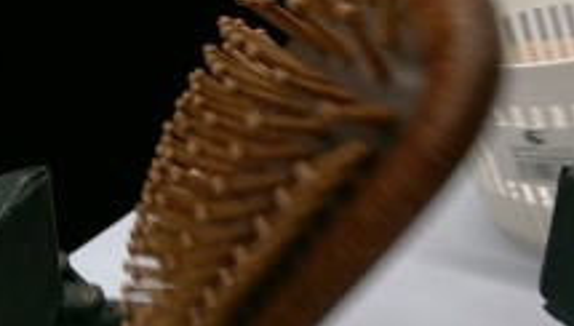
Question: What's the spatial distance between the surface at (x=329, y=118) and the surface at (x=465, y=145)?
Answer: roughly 2.6 cm

Question: From the camera's viewpoint, is the surface at (x=561, y=86) closer in than the surface at (x=465, y=145)? True or false?
Answer: false

Question: what is distance of the surface at (x=431, y=140) to the camera
Answer: roughly 9.0 cm

Question: What depth would a depth sensor at the camera report for the surface at (x=329, y=118)?
Answer: roughly 10.6 cm

